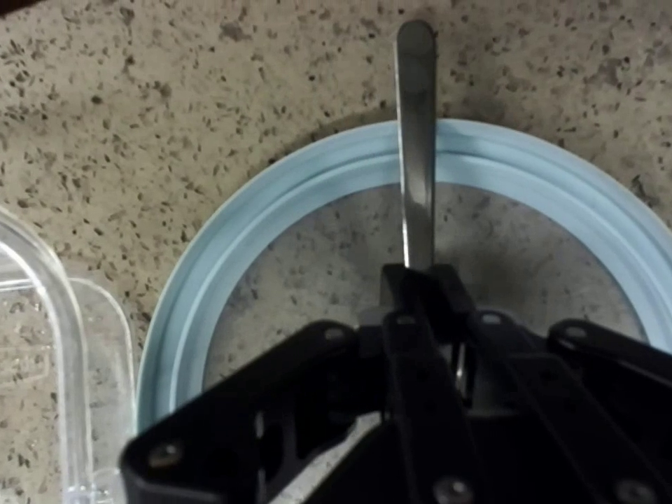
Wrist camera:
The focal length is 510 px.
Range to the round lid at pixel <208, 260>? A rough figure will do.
0.18 m.
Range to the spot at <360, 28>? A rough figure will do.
0.19 m.
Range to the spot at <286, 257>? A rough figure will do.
0.18 m.
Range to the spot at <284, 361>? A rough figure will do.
0.11 m.
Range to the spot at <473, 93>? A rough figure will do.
0.19 m.
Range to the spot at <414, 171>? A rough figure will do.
0.17 m.
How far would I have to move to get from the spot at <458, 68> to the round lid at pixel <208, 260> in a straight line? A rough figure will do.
0.11 m.
